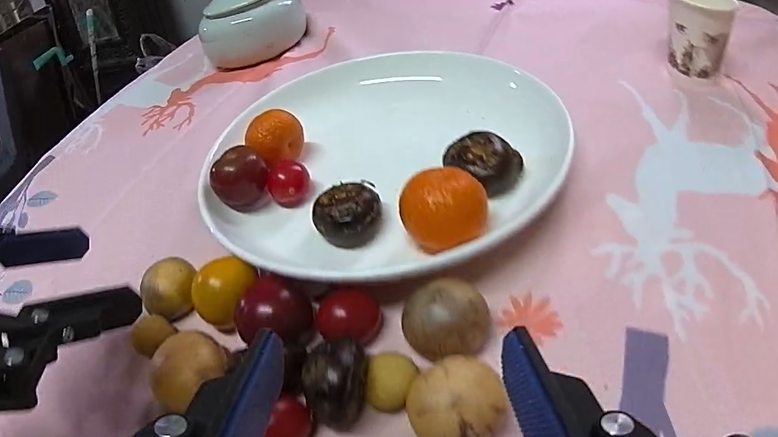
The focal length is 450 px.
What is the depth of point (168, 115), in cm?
44.6
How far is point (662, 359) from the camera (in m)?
0.184
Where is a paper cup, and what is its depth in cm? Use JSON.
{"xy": [700, 13], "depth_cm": 28.1}
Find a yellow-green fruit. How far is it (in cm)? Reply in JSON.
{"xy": [390, 371], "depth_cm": 18.9}
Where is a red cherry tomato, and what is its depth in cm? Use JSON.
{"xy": [354, 314], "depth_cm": 21.3}
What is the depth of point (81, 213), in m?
0.350
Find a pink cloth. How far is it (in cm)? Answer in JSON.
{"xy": [740, 232], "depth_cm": 21.7}
